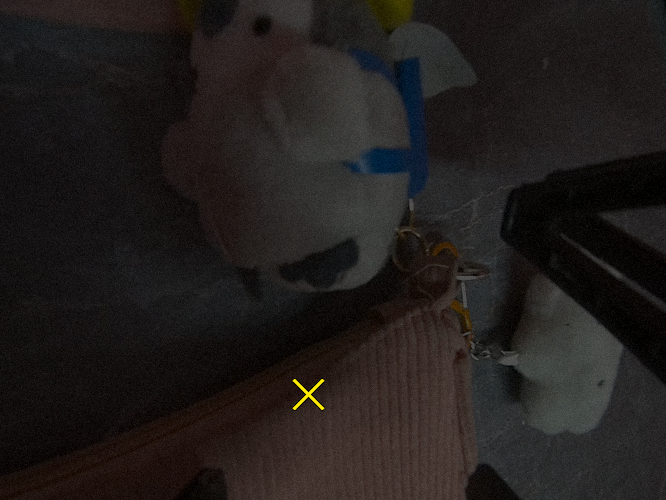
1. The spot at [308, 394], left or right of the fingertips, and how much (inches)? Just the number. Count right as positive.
-0.5
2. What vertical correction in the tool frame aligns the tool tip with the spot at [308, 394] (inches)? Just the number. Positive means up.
0.1
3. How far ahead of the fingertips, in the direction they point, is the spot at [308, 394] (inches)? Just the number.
1.1
